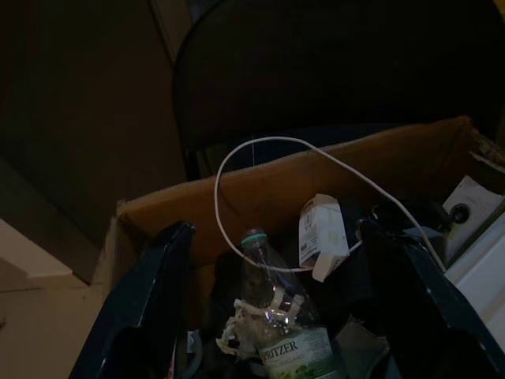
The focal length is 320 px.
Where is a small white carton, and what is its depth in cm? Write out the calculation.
Position in the image: (321, 233)
Edges: (298, 238), (346, 238)
Size in the image = 346 - 298 = 48 px
Physical size: about 5.6 cm
Depth = focal length * physical size / size in the image = 320 * 5.6 / 48 = 37.3 cm
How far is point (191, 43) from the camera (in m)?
0.418
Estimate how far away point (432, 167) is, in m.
0.444
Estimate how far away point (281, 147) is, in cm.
41.6
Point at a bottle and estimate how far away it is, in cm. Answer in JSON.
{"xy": [284, 331], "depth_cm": 32.2}
